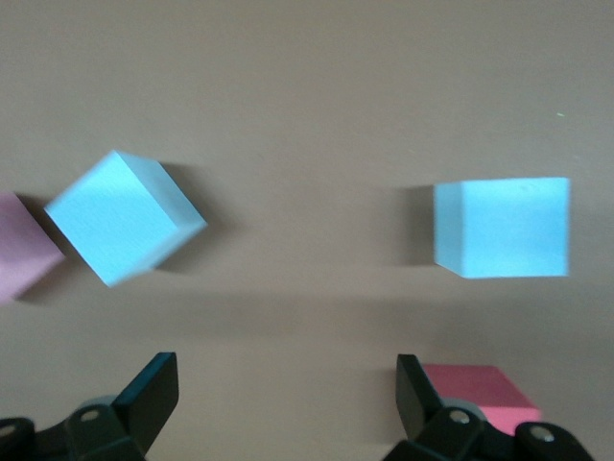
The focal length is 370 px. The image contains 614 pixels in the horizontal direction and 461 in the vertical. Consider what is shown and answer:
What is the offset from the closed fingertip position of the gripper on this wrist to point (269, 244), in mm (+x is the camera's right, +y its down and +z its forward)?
(-21, -55, 122)

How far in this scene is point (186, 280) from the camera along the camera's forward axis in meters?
0.292

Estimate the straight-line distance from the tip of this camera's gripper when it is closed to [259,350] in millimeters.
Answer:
136

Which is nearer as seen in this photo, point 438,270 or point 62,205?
point 62,205

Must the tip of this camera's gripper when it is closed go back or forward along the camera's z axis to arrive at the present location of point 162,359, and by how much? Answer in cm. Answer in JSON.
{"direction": "back", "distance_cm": 2.3}

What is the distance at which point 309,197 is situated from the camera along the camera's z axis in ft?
0.926

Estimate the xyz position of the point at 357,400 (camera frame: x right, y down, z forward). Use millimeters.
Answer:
(38, 131, 294)

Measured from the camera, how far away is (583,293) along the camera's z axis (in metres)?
0.281

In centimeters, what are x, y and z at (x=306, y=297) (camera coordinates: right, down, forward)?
(-0.3, 4.9, 28.9)

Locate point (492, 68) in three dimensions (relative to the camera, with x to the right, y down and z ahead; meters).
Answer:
(0.133, -0.121, 0.269)

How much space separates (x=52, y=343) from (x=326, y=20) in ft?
1.091

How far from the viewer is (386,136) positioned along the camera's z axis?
0.907ft

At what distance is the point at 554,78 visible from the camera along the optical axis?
268 mm

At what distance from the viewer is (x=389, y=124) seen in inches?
10.85

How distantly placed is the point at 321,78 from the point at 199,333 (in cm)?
21.8

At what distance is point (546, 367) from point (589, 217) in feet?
0.391

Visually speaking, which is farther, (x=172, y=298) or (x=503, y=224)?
(x=172, y=298)

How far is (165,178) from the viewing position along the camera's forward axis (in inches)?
10.79

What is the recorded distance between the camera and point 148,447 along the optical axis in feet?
0.422

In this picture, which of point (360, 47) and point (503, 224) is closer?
point (503, 224)

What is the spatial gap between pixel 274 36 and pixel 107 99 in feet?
0.445

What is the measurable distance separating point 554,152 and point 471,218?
0.367ft

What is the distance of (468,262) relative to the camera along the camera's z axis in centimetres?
22.3

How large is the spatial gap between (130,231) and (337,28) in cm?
20.3

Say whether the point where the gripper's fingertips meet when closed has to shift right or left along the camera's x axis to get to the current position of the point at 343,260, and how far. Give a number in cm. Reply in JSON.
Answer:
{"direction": "right", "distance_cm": 3.6}
